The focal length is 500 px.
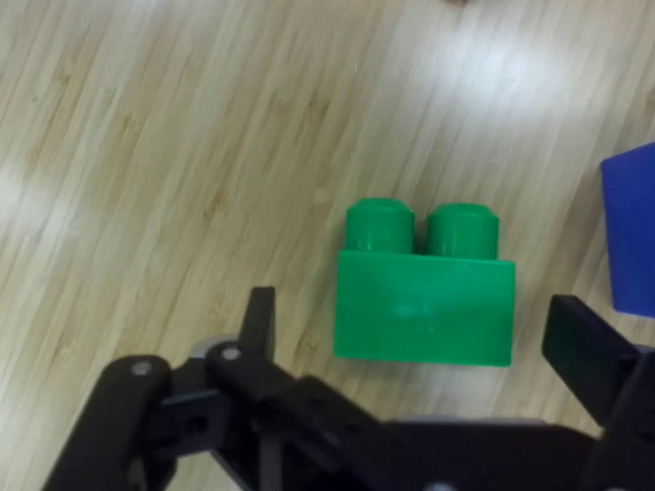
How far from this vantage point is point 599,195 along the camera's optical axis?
21.2 cm

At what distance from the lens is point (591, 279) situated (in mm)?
211

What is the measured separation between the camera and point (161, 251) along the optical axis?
208mm

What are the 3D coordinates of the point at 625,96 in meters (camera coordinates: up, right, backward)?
(0.063, 0.125, -0.212)

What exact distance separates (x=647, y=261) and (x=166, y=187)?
7.45 inches

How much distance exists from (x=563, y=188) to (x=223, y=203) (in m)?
0.14

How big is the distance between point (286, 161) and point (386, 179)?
0.139 ft

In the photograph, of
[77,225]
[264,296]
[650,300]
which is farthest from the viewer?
[77,225]

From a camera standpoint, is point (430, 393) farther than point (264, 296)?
Yes

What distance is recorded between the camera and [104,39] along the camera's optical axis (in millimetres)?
207

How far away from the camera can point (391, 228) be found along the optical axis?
0.584ft

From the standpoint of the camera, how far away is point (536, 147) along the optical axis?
0.21 metres

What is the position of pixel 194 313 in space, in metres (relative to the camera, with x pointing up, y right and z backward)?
(-0.028, -0.055, -0.208)

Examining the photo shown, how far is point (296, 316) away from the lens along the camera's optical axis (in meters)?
0.21

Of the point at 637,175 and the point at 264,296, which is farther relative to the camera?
the point at 637,175

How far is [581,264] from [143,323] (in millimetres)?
185

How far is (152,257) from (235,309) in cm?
4.1

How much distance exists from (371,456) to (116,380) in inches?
2.21

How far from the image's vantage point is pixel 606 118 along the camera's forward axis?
8.33 inches

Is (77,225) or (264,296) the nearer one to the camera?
(264,296)

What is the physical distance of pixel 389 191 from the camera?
210 millimetres

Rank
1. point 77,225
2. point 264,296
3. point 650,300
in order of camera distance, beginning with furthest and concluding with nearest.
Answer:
1. point 77,225
2. point 650,300
3. point 264,296

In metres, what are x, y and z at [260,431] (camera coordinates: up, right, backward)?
(-0.036, -0.013, -0.097)
